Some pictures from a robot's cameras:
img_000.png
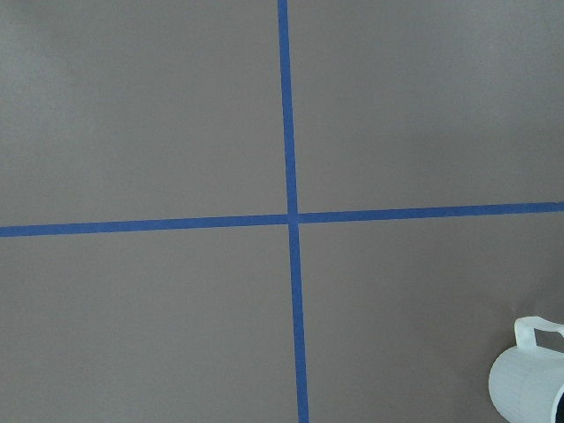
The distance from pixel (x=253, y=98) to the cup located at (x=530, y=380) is 14.1 inches.
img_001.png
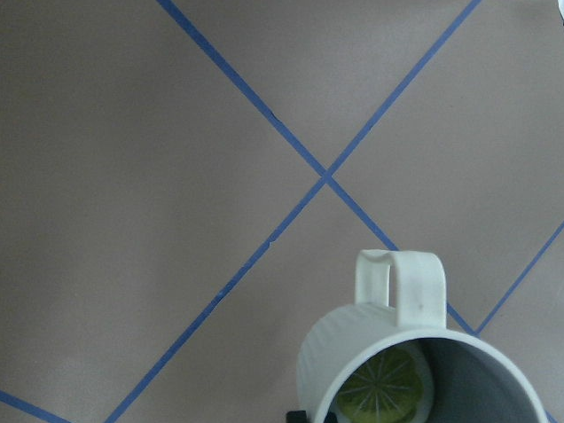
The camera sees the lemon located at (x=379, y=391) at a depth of 9.0 inches.
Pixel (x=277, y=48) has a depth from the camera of 17.2 inches.
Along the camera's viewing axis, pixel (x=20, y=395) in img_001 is 16.3 inches out.
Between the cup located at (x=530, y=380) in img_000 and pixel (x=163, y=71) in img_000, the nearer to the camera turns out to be the cup located at (x=530, y=380) in img_000.
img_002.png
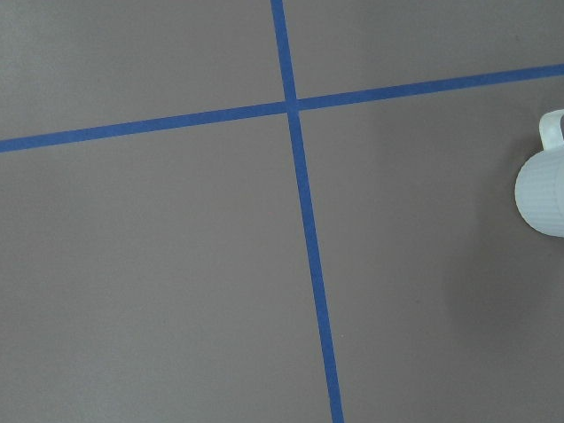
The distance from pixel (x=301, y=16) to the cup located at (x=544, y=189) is 9.7 inches.
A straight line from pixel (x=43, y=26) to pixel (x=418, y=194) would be 13.8 inches long.
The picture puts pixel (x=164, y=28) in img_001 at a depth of 15.4 inches.
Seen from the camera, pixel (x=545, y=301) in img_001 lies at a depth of 28.1 inches.
